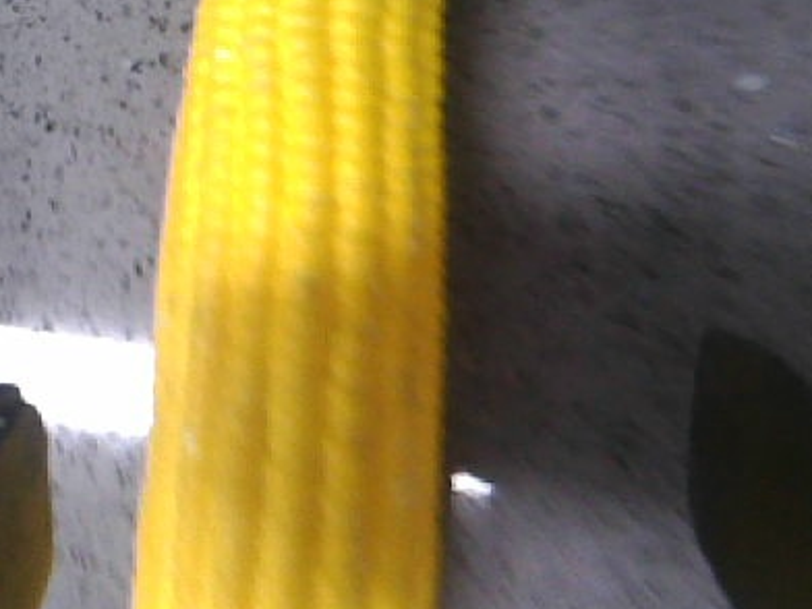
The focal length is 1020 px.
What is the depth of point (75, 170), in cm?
20.8
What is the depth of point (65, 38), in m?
0.210
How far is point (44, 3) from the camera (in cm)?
21.2
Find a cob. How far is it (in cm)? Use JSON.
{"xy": [291, 504], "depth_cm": 15.2}
